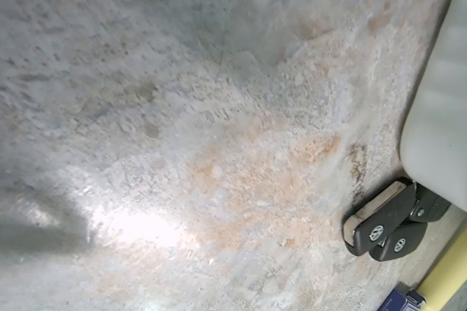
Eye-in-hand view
How much does the small black chrome-rimmed car key seen at (387, 210) measure along its longest side?
That's around 0.064 m.

